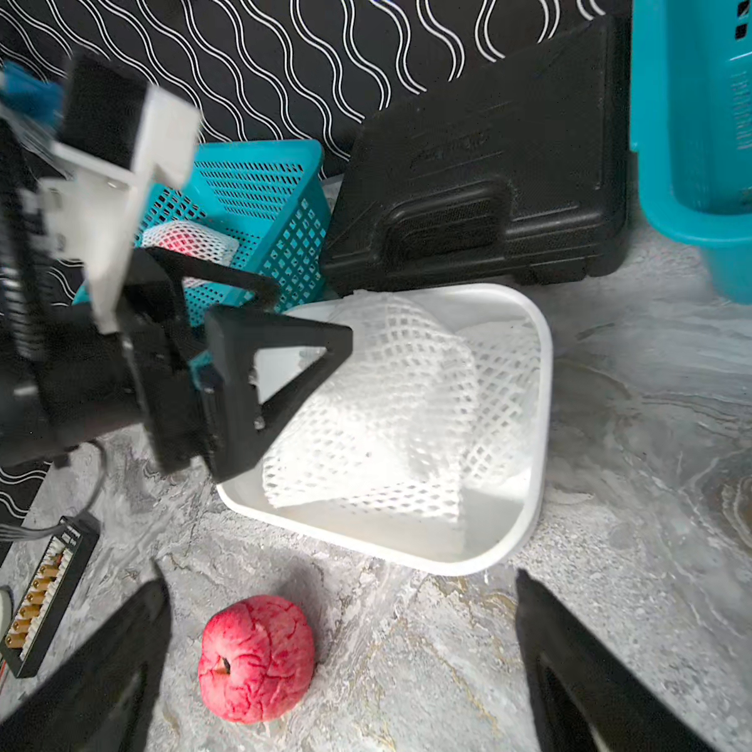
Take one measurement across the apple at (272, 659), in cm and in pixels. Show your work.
Real size ≈ 7.4 cm
Opposite edges: (200, 659), (315, 659)
Size in pixels = 315 - 200 = 115 px
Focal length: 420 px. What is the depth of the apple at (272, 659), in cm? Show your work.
Distance from the camera = focal length * real size / size in pixels = 420 * 7.4 / 115 = 27.0 cm
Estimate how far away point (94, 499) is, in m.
0.523
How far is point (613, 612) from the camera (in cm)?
21.9
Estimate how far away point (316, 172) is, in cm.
37.0
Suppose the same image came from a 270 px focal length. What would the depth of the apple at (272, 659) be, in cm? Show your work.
Distance from the camera = focal length * real size / size in pixels = 270 * 7.4 / 115 = 17.4 cm
